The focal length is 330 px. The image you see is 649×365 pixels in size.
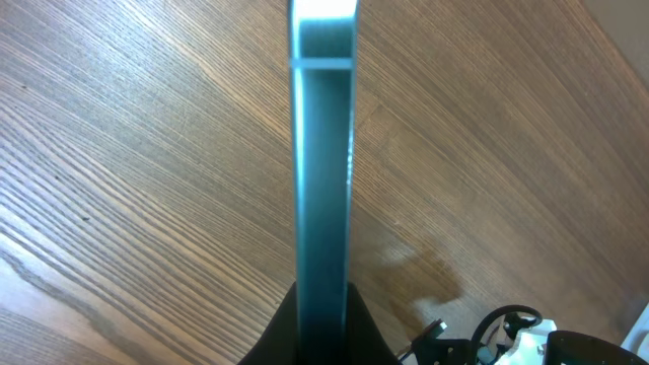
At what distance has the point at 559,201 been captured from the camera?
44.0cm

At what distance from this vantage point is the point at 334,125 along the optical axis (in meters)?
0.052

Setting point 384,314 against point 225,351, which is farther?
point 384,314

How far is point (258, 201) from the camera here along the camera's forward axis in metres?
0.339

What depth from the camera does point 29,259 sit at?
0.292 metres

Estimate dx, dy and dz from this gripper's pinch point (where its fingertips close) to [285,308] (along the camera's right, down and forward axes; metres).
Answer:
(-0.008, -0.005, -0.021)

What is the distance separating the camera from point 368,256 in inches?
14.78

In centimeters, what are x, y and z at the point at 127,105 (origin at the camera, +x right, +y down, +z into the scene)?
(-18.3, -7.2, 30.2)

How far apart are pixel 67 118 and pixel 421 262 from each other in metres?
0.392

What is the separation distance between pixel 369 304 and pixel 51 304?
1.036 feet

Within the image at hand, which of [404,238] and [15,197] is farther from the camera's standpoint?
[404,238]

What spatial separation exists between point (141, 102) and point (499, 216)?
1.397ft

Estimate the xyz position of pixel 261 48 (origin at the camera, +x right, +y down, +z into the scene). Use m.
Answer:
(-0.064, -0.135, 0.328)

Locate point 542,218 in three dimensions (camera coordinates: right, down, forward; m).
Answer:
(0.290, 0.047, 0.435)

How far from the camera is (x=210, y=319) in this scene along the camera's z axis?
337 millimetres

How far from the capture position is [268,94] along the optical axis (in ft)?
1.093

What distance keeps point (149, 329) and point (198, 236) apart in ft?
0.337

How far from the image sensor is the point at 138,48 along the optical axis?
11.82 inches

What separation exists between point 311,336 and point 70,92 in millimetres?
336

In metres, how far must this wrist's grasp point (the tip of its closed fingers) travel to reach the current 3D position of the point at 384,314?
0.324

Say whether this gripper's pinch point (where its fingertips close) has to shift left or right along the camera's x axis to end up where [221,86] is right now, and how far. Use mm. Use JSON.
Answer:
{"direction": "left", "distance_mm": 100}

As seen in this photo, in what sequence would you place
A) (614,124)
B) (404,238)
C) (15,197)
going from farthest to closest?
1. (614,124)
2. (404,238)
3. (15,197)

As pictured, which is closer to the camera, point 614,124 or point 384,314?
point 384,314

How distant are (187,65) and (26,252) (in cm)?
22.2

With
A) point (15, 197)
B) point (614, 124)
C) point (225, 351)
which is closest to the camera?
point (15, 197)

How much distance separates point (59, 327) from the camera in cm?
30.3

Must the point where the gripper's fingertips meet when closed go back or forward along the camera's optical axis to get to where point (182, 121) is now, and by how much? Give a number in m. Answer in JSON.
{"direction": "forward", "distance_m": 0.219}
